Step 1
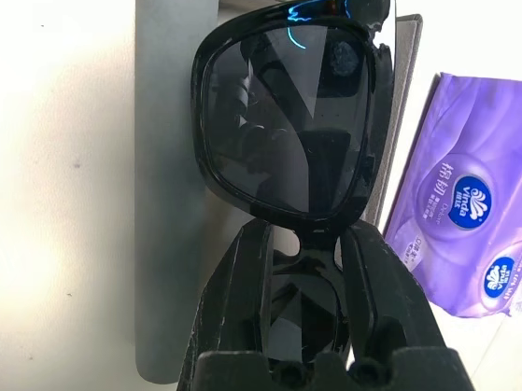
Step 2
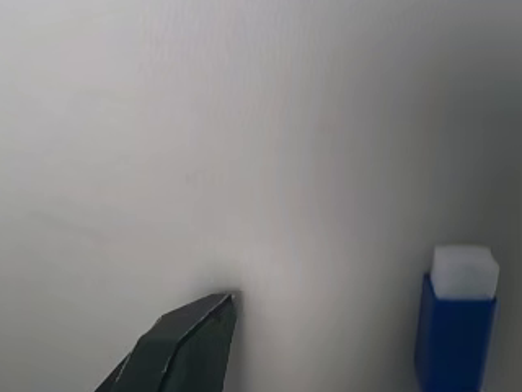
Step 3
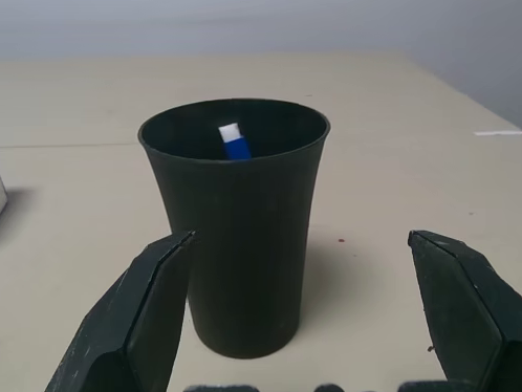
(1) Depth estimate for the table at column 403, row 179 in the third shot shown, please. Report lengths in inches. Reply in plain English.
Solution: Looking through the camera, the table at column 403, row 179 in the third shot shown is about 15.2 in away.
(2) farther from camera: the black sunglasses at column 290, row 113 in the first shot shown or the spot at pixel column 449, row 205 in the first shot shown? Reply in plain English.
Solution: Ranking the black sunglasses at column 290, row 113 in the first shot shown and the spot at pixel column 449, row 205 in the first shot shown by depth, the farther comes out as the spot at pixel column 449, row 205 in the first shot shown.
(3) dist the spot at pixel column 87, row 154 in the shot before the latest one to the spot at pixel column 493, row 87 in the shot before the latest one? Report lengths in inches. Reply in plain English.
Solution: Measured in 3D, the distance from the spot at pixel column 87, row 154 in the shot before the latest one to the spot at pixel column 493, row 87 in the shot before the latest one is 2.9 in.
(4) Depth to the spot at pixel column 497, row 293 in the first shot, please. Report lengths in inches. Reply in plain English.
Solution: From where the picture was taken, the spot at pixel column 497, row 293 in the first shot is about 7.2 in away.
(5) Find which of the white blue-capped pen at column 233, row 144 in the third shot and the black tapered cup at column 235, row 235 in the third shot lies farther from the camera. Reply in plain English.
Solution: For the white blue-capped pen at column 233, row 144 in the third shot versus the black tapered cup at column 235, row 235 in the third shot, the deeper object is the white blue-capped pen.
